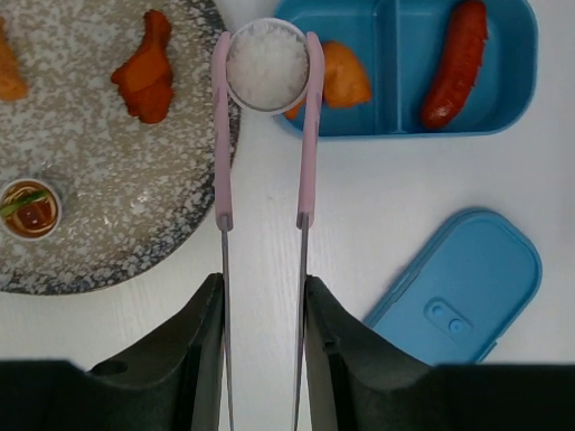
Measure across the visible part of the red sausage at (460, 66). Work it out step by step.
True span ≈ 2.7 cm
Edge pixels: (441, 60), (477, 72)
Span in the image = √((477 − 441)² + (72 − 60)²) = 38 px
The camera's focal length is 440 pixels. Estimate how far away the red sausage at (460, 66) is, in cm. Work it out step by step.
Depth = focal length × true span / span in the image = 440 × 2.7 / 38 = 31.3 cm
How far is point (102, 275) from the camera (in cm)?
31.4
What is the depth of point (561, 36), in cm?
34.2
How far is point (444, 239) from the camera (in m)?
0.35
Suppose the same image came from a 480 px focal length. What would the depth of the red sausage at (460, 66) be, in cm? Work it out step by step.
Depth = focal length × true span / span in the image = 480 × 2.7 / 38 = 34.1 cm
